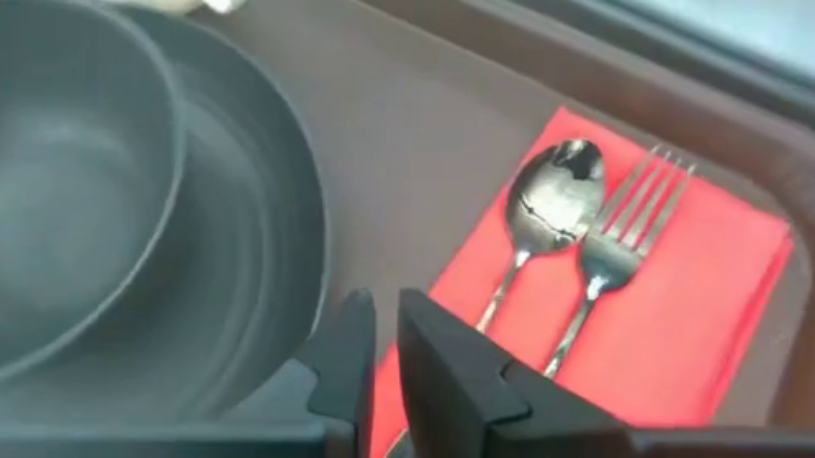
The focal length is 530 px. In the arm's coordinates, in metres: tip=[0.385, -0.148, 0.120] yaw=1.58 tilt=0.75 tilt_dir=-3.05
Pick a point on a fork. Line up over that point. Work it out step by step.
Fork: pixel (629, 213)
Where the gripper would land: (381, 390)
Offset right in the image ~ 0.115 m
Offset up in the image ~ 0.076 m
Image right, in the arm's axes = (cos(yaw), sin(yaw)) = (cos(1.58), sin(1.58)) = (-0.009, 1.000)
Image up, in the arm's axes = (-sin(yaw), cos(yaw)) = (-1.000, -0.009)
Move = offset right * image right + offset up * image up = 0.115 * (-0.009, 1.000) + 0.076 * (-1.000, -0.009) = (-0.077, 0.114) m
Goal = tip + move = (0.385, -0.148) + (-0.077, 0.114) = (0.308, -0.034) m
Distance to move = sqrt((-0.077)**2 + 0.114**2) = 0.138 m
Lined up before the move (within 0.02 m)? 0.138 >= 0.02, so no
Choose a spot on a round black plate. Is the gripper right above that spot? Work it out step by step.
Round black plate: pixel (277, 224)
Where the gripper would land: (381, 390)
Offset right in the image ~ -0.044 m
Offset up in the image ~ 0.070 m
Image right, in the arm's axes = (cos(yaw), sin(yaw)) = (cos(1.58), sin(1.58)) = (-0.009, 1.000)
Image up, in the arm's axes = (-sin(yaw), cos(yaw)) = (-1.000, -0.009)
Move = offset right * image right + offset up * image up = -0.044 * (-0.009, 1.000) + 0.070 * (-1.000, -0.009) = (-0.070, -0.045) m
Goal = tip + move = (0.385, -0.148) + (-0.070, -0.045) = (0.315, -0.193) m
Distance to move = sqrt((-0.070)**2 + (-0.045)**2) = 0.083 m
Lined up (within 0.02 m)? 0.083 >= 0.02, so no
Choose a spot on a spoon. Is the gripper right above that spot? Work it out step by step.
Spoon: pixel (555, 190)
Where the gripper would land: (381, 390)
Offset right in the image ~ 0.084 m
Offset up in the image ~ 0.088 m
Image right, in the arm's axes = (cos(yaw), sin(yaw)) = (cos(1.58), sin(1.58)) = (-0.009, 1.000)
Image up, in the arm's axes = (-sin(yaw), cos(yaw)) = (-1.000, -0.009)
Move = offset right * image right + offset up * image up = 0.084 * (-0.009, 1.000) + 0.088 * (-1.000, -0.009) = (-0.089, 0.083) m
Goal = tip + move = (0.385, -0.148) + (-0.089, 0.083) = (0.296, -0.065) m
Distance to move = sqrt((-0.089)**2 + 0.083**2) = 0.122 m
Lined up (within 0.02 m)? 0.122 >= 0.02, so no
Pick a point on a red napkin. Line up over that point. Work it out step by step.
Red napkin: pixel (702, 313)
Where the gripper would land: (381, 390)
Offset right in the image ~ 0.135 m
Offset up in the image ~ 0.030 m
Image right, in the arm's axes = (cos(yaw), sin(yaw)) = (cos(1.58), sin(1.58)) = (-0.009, 1.000)
Image up, in the arm's axes = (-sin(yaw), cos(yaw)) = (-1.000, -0.009)
Move = offset right * image right + offset up * image up = 0.135 * (-0.009, 1.000) + 0.030 * (-1.000, -0.009) = (-0.031, 0.135) m
Goal = tip + move = (0.385, -0.148) + (-0.031, 0.135) = (0.354, -0.013) m
Distance to move = sqrt((-0.031)**2 + 0.135**2) = 0.139 m
Lined up before the move (within 0.02 m)? 0.139 >= 0.02, so no
